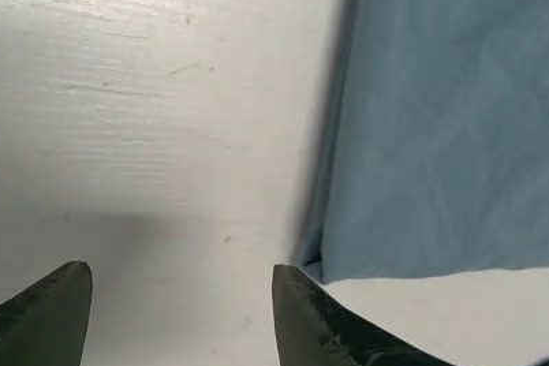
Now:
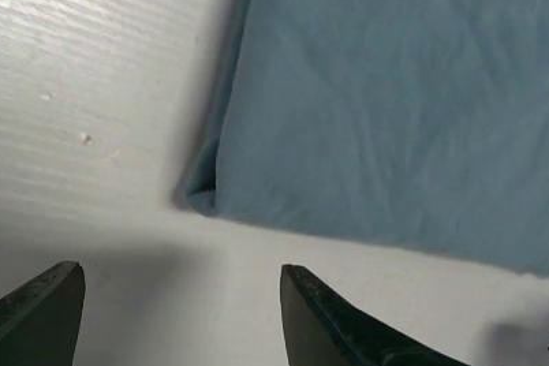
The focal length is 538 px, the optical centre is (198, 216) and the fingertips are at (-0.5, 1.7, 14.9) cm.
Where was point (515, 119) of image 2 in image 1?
out of view
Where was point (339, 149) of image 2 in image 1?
[417, 218]
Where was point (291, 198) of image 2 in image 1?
[381, 262]
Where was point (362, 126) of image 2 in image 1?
[436, 196]
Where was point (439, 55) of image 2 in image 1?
[503, 123]
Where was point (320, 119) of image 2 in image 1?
[400, 200]
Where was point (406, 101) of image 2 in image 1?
[474, 168]
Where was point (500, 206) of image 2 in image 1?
out of view
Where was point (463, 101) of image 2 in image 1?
[528, 154]
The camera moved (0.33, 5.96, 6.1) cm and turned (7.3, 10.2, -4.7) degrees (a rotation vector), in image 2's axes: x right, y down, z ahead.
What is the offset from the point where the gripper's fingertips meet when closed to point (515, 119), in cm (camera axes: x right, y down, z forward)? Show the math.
Match in image 1: out of view, so can't triangulate
Depth by eye ≈ 22.7 cm
Right of the camera ≈ 13.5 cm
Down from the camera ≈ -4.2 cm
From the fingertips = (right, down, depth) - fingertips = (13.5, -4.2, 22.7) - (-0.5, 1.7, 14.9) = (14.0, -5.9, 7.8) cm
Would the fingertips close on that exact spot? no
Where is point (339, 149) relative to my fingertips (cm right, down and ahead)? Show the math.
Match in image 1: (417, 218)
Lens distortion: small
Without the rotation = (417, 218) rotated by (-7.3, -10.2, 4.7) degrees = (310, 299)
Shift in y = 299 - 149 = 150 px
Pixels from centre = 299 - 216 = 83 px
Depth = (focal length · move down - pixels from centre · move ahead) / shift = (538 · 5.96 - 83 · 6.1) / 150 = (3206.48 - 506.3) / 150 = 2700.18 / 150 = 18.0 cm
Right of the camera = (x - centre x) · depth / focal length = (339 - 198) · 18.0 / 538 = 4.7 cm
Down from the camera = (y - centre y) · depth / focal length = (149 - 216) · 18.0 / 538 = -2.2 cm
From the fingertips = (right, down, depth) - fingertips = (4.7, -2.2, 18.0) - (-0.5, 1.7, 14.9) = (5.2, -3.9, 3.1) cm
Would the fingertips close on that exact spot? no
